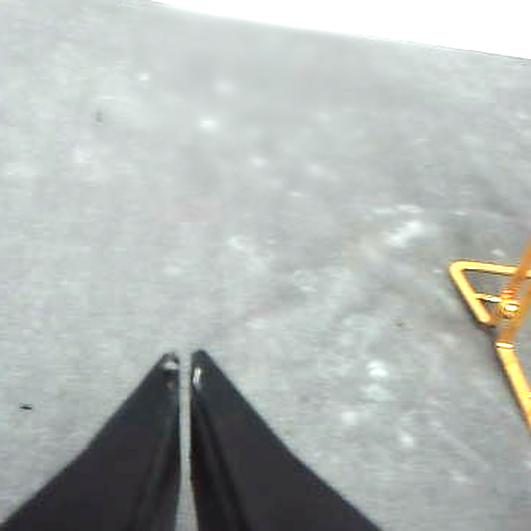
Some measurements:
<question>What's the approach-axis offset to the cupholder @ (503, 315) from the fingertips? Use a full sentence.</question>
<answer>In the gripper's forward direction, the gap from the tips to the cupholder @ (503, 315) measures 7.8 in.</answer>
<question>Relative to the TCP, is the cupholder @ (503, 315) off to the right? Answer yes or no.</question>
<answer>Yes.</answer>
